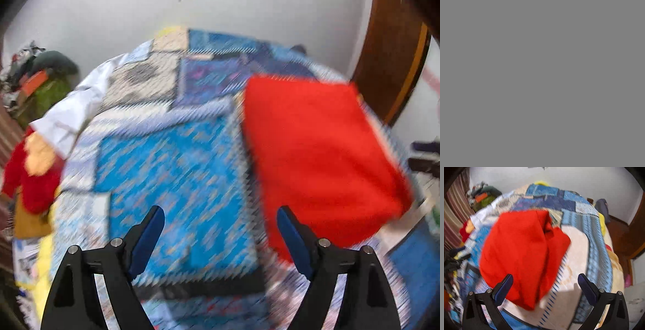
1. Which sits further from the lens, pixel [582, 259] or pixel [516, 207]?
Of pixel [516, 207] and pixel [582, 259], the more distant from the viewpoint is pixel [516, 207].
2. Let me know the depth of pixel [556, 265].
The camera's distance to pixel [556, 265] comes out to 18.1 cm.
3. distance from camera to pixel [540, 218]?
The camera sees pixel [540, 218] at a depth of 18.4 cm.
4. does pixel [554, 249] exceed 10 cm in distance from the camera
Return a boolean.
True
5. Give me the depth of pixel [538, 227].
The distance from the camera to pixel [538, 227] is 18.1 cm.
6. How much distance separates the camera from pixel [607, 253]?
Pixel [607, 253] sits 19.3 cm from the camera.
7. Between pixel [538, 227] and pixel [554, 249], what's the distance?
The direct distance between pixel [538, 227] and pixel [554, 249] works out to 6.6 cm.
